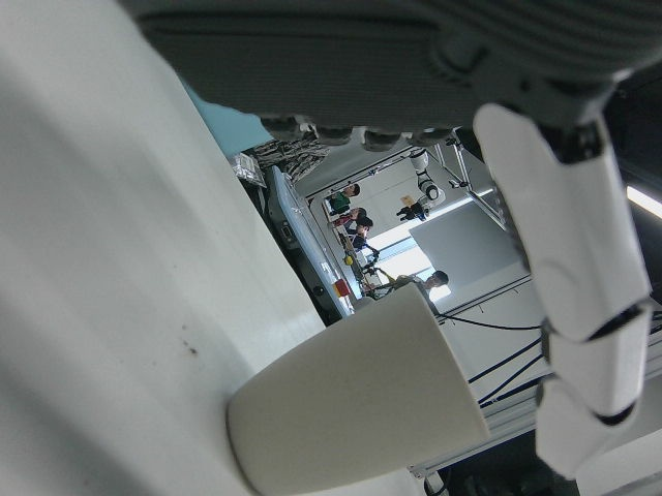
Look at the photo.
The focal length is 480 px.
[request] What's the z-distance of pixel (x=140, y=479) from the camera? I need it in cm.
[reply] In this image, the depth of pixel (x=140, y=479) is roughly 14.9 centimeters.
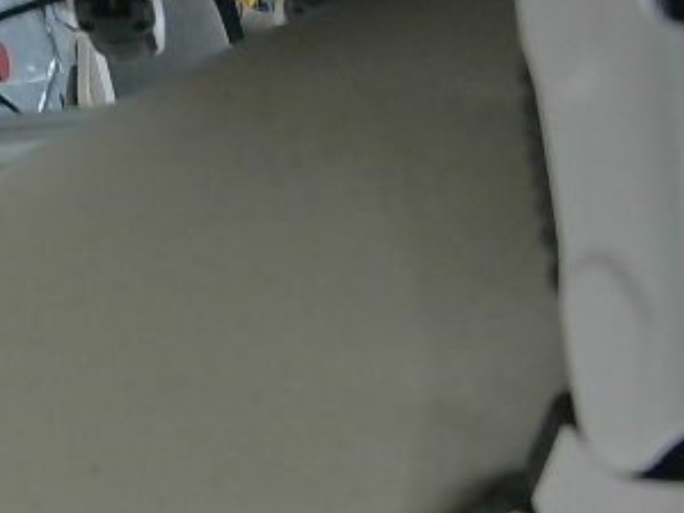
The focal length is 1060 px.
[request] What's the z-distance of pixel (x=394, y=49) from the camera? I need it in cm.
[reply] In this image, the depth of pixel (x=394, y=49) is roughly 11.0 centimeters.
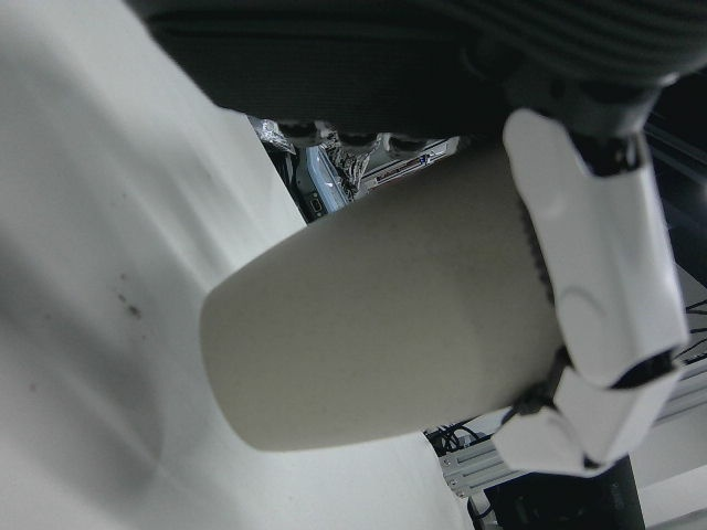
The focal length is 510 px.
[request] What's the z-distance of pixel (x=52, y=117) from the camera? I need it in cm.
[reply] In this image, the depth of pixel (x=52, y=117) is roughly 16.6 centimeters.
